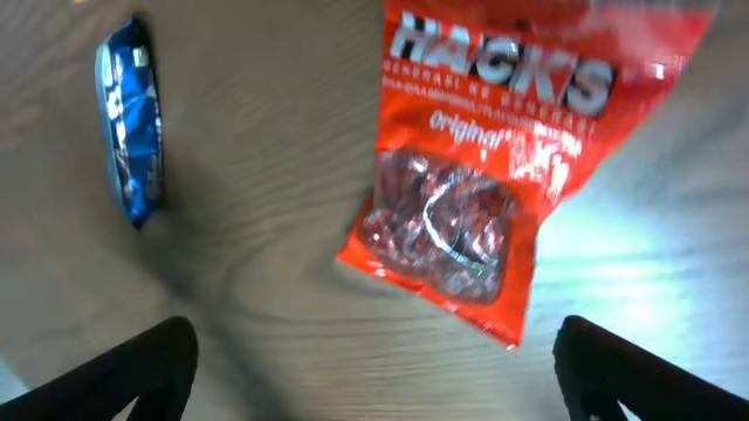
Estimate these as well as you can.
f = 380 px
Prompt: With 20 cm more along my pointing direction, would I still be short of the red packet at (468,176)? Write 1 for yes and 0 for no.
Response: 0

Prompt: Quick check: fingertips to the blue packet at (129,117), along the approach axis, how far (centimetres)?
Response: 18.5

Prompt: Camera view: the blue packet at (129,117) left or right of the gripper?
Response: left

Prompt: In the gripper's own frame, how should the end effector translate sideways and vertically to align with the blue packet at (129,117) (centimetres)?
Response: 16.5 to the left, 2.2 up

